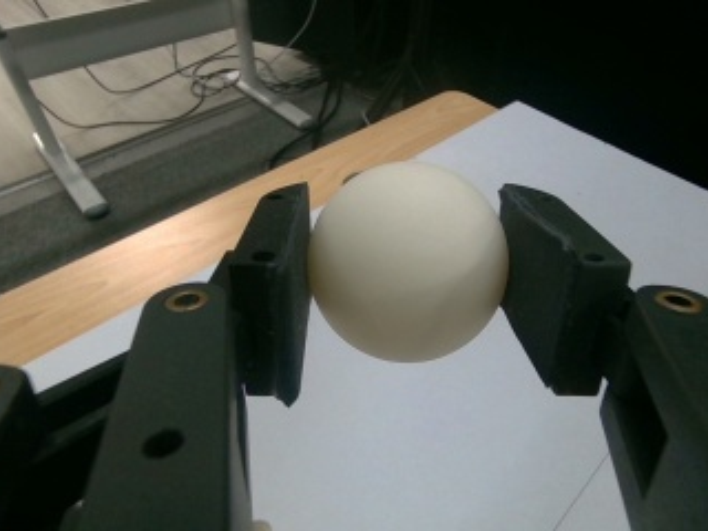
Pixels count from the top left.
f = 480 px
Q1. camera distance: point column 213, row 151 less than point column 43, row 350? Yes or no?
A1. No.

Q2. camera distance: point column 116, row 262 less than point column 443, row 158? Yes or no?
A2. Yes.

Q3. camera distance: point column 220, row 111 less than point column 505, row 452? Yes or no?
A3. No.

